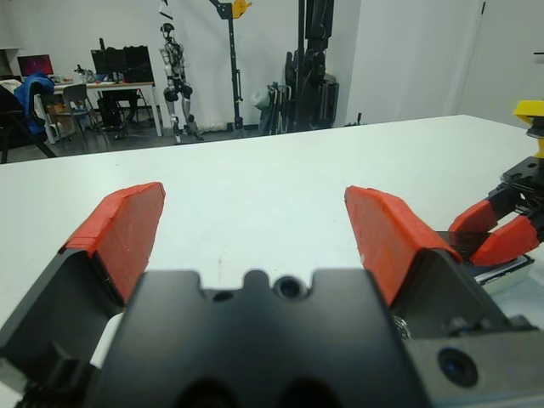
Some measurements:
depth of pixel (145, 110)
3.37 meters
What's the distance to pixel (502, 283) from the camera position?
0.22 meters
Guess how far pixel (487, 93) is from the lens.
2.35 meters
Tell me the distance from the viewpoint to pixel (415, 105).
2.76 meters
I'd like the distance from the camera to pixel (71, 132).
2.95 meters
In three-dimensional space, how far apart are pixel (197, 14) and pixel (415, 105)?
2.49 meters
